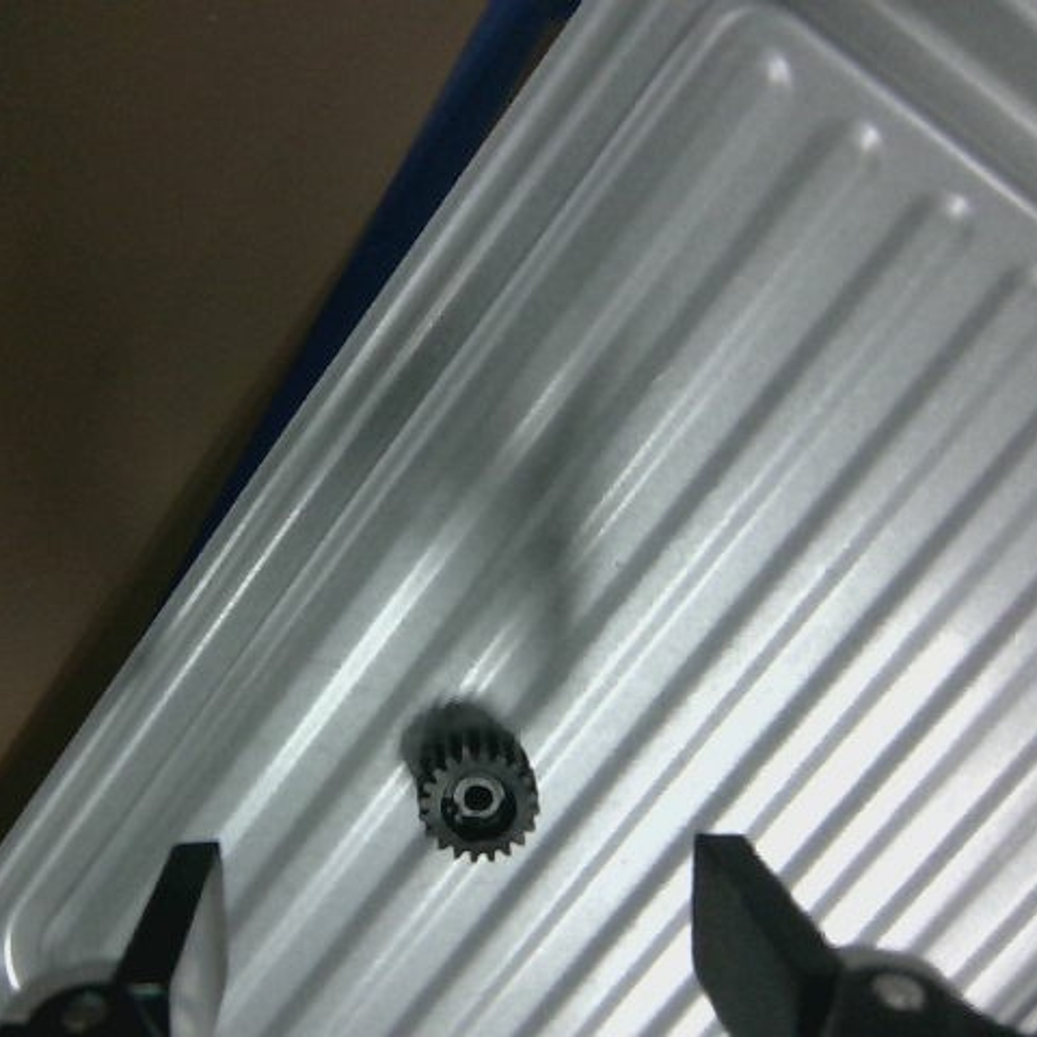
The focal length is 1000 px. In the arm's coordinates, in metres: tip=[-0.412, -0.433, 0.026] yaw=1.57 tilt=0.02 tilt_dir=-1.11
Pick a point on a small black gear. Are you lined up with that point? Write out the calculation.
Small black gear: at (478, 793)
Spot straight below the gripper: (448, 832)
Gap right in the image ~ 0.005 m
Gap up in the image ~ 0.005 m
Image right, in the arm's axes = (cos(yaw), sin(yaw)) = (cos(1.57), sin(1.57)) = (0.001, 1.000)
Image up, in the arm's axes = (-sin(yaw), cos(yaw)) = (-1.000, 0.001)
Move = gap right * image right + gap up * image up = 0.005 * (0.001, 1.000) + 0.005 * (-1.000, 0.001) = (-0.005, 0.005) m
Goal = tip + move = (-0.412, -0.433) + (-0.005, 0.005) = (-0.417, -0.428) m
Distance to move = sqrt((-0.005)**2 + 0.005**2) = 0.007 m
Lined up (within 0.02 m)? 0.007 < 0.02, so yes
